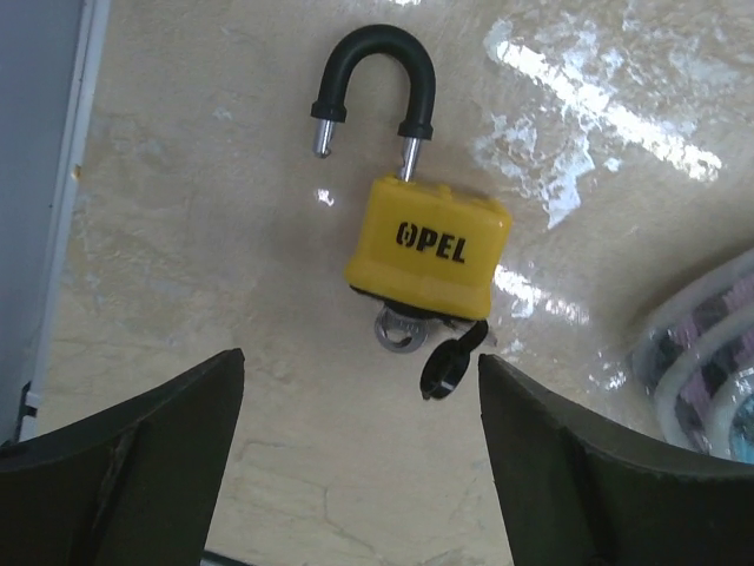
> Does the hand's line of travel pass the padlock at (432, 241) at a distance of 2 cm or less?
no
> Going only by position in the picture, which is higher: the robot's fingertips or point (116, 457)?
the robot's fingertips
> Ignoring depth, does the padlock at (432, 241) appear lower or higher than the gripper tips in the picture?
higher
